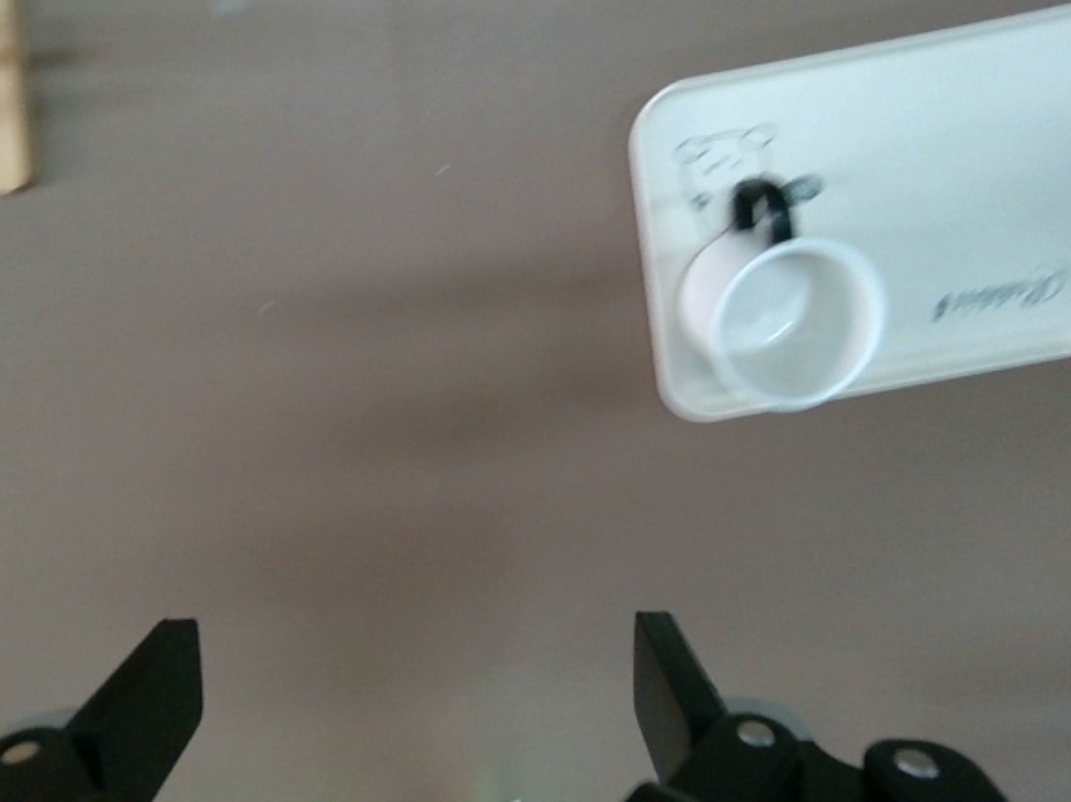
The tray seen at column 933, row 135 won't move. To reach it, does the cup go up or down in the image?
Up.
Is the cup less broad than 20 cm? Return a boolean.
True
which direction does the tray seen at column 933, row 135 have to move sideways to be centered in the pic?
Left.
